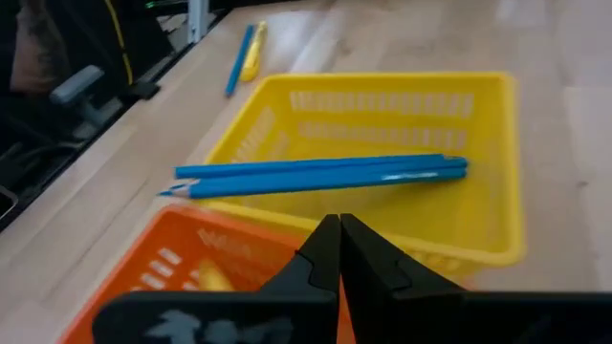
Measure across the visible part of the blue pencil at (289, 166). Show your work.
Real size ≈ 16.8 cm
Edge pixels: (175, 172), (465, 159)
Size in pixels = sqrt((465 - 175)^2 + (172 - 159)^2) = 290 px
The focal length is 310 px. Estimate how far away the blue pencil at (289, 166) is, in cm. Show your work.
Distance = focal length * real size / size in pixels = 310 * 16.8 / 290 = 18.0 cm
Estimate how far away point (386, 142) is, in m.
0.213
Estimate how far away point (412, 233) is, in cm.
17.6
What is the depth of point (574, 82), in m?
0.221
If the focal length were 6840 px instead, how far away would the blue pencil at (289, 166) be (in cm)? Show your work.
Distance = focal length * real size / size in pixels = 6840 * 16.8 / 290 = 396.2 cm
